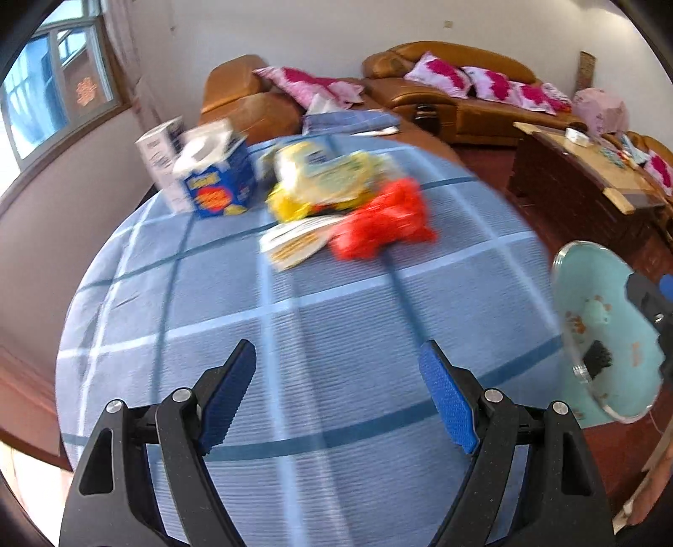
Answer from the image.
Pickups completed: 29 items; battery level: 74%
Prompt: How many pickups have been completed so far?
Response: 29 items have been picked up so far.

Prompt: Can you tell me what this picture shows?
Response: A gripper reaches over a table with a checked cloth that holds boxes and plastic bags, in a living room with sofas and patterned cushions.

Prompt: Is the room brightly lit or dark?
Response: Brightly lit, with daylight from a window

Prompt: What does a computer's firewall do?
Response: Filters network traffic to block unwanted connections

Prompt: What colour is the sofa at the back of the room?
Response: Brown

Prompt: Relative to the camera, is the surface at (x=136, y=173) farther off than the yellow bag at pixel (x=328, y=179)? True or false?
Response: True.

Prompt: Work out how far the white box at pixel (x=162, y=157) is from the camera's viewpoint. (Unit: cm) Just the number.
Response: 24.1

